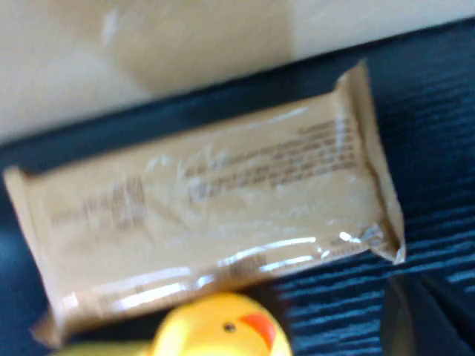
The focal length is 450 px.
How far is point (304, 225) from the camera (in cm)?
14.7
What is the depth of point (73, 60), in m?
0.127
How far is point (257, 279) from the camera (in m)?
0.149
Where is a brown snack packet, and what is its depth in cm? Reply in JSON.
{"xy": [216, 201], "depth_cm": 15.2}
